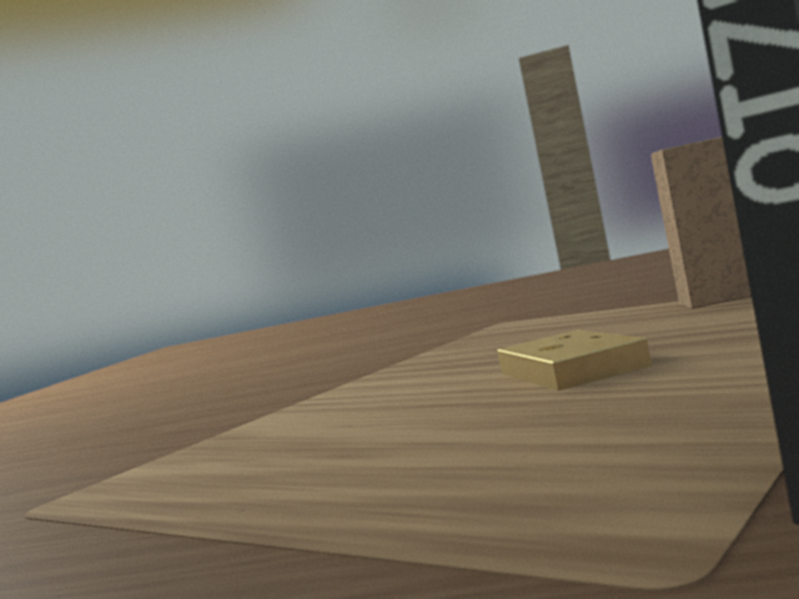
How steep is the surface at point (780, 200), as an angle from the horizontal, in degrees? Around 90 deg.
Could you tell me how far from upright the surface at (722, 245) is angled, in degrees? Around 0 deg.
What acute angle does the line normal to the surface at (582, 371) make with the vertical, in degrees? Around 90 deg.
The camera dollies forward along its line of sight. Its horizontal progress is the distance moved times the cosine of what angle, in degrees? Around 4 deg.
